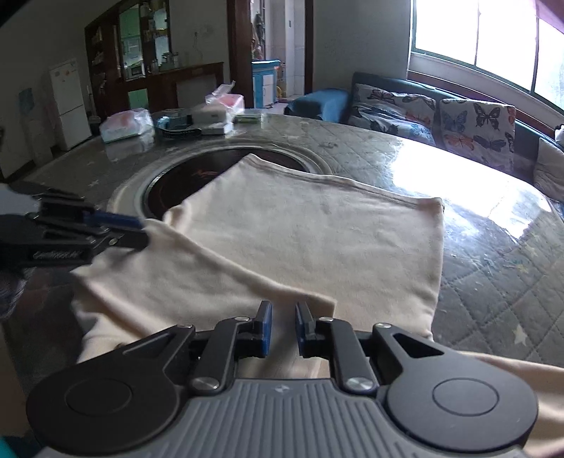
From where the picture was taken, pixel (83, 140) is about 321 centimeters away.
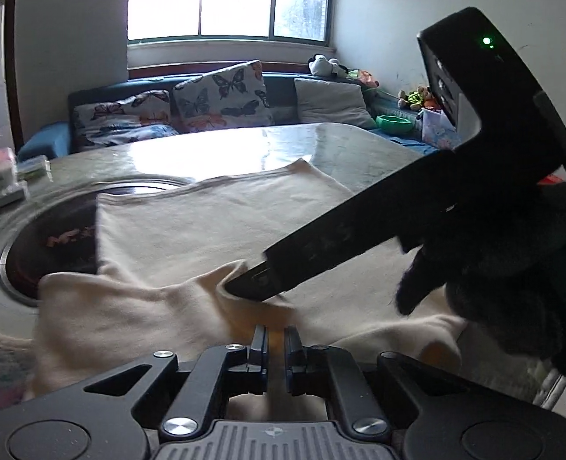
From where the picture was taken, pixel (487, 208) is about 10 centimeters away.
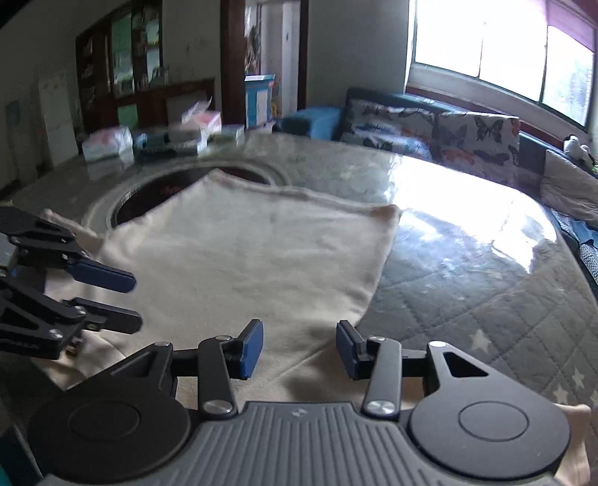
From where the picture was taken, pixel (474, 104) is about 172 centimeters away.
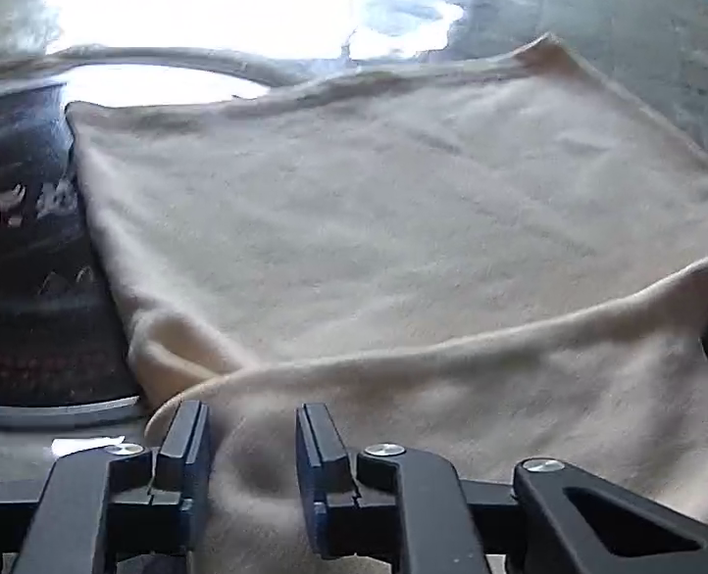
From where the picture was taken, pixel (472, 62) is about 40 centimeters away.
